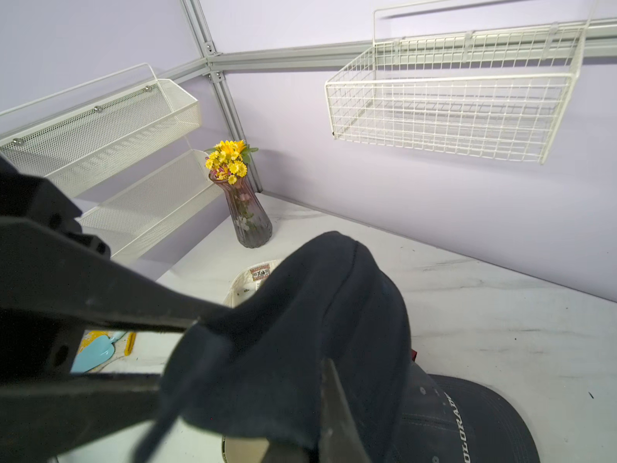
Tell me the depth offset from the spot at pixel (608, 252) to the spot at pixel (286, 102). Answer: 8.8 inches.
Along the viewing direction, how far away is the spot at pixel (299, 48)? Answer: 20.8 inches.
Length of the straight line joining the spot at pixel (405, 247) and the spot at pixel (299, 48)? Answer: 18.7 inches.
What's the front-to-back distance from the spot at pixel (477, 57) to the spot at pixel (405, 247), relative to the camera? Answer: 10.5 inches.
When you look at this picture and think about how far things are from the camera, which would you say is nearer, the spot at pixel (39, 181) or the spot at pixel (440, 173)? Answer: The spot at pixel (39, 181).
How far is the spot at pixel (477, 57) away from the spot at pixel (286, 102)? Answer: 16.6 inches.
